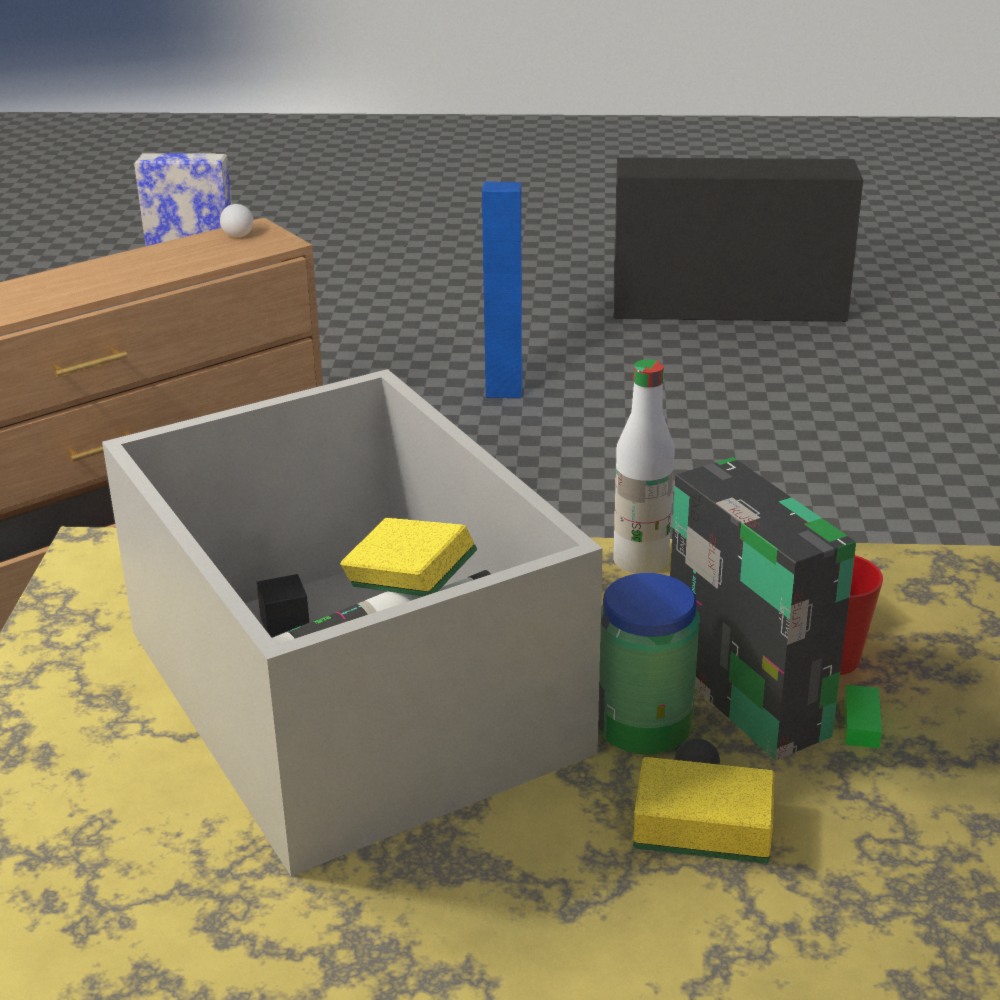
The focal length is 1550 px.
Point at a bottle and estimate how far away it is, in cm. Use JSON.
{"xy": [644, 478], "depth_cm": 159.2}
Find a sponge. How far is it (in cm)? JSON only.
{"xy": [704, 810], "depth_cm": 127.3}
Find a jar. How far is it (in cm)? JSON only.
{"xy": [647, 663], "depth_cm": 133.8}
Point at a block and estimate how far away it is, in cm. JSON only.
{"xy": [862, 716], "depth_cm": 141.0}
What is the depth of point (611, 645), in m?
1.348
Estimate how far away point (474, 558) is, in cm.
148.8
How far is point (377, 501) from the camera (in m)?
1.637
